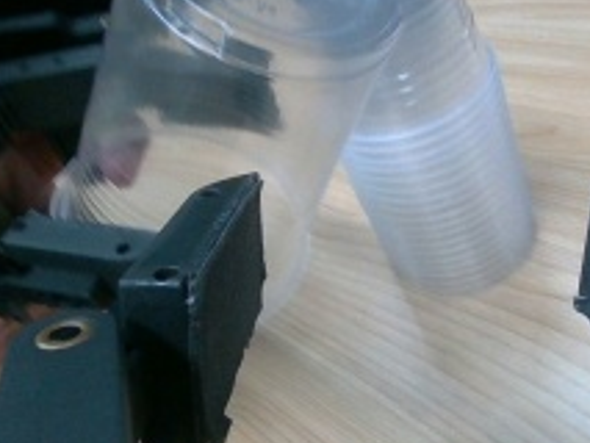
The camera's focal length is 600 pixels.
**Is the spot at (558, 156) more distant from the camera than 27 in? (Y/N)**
N.

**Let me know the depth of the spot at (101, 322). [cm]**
About 7.2 cm.

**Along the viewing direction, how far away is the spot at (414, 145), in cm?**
About 20.6 cm.

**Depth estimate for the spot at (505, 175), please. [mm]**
About 225 mm.

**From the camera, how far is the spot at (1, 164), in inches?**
About 8.1 in.

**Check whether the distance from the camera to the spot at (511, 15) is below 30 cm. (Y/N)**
N.

